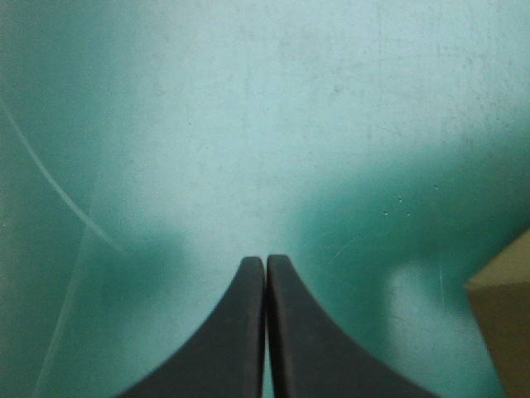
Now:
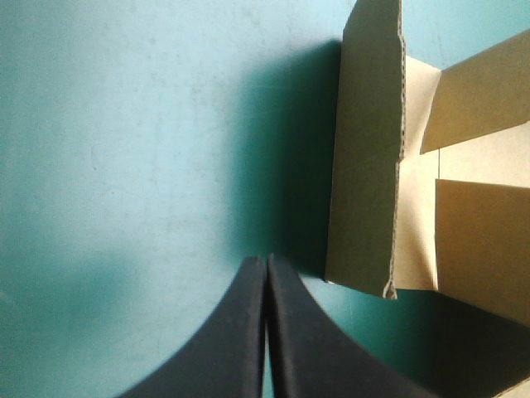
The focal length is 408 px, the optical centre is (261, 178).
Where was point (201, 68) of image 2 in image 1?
[289, 20]
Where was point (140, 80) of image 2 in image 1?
[230, 33]
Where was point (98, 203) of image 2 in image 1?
[194, 157]
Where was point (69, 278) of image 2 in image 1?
[170, 228]
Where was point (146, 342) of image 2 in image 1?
hidden
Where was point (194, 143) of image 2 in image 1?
[282, 99]
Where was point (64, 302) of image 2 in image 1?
[166, 250]
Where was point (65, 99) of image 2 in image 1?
[161, 55]
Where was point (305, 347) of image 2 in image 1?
on the gripper
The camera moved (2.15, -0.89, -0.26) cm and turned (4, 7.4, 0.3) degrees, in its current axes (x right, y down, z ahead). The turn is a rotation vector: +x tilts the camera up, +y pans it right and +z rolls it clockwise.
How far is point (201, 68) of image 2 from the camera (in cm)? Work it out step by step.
In image 1: (289, 20)
Lens distortion: small
Corrected for the turn = (289, 20) rotated by (-4, -7.4, -0.3) degrees = (235, 52)
Parallax in x = 235 − 201 = 34 px
Pixels from centre = 235 − 261 = -26 px
Depth = (focal length × move right − pixels from centre × move ahead) ÷ parallax = (408 × 2.15 − (-26) × (-0.26)) ÷ 34 = (877.2 − 6.76) ÷ 34 = 870.44 ÷ 34 = 25.6 cm
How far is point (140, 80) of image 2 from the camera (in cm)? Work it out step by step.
In image 1: (230, 33)
Lens distortion: small
Corrected for the turn = (230, 33) rotated by (-4, -7.4, -0.3) degrees = (177, 62)
Parallax in x = 177 − 140 = 37 px
Pixels from centre = 177 − 261 = -84 px
Depth = (focal length × move right − pixels from centre × move ahead) ÷ parallax = (408 × 2.15 − (-84) × (-0.26)) ÷ 37 = (877.2 − 21.84) ÷ 37 = 855.36 ÷ 37 = 23.1 cm
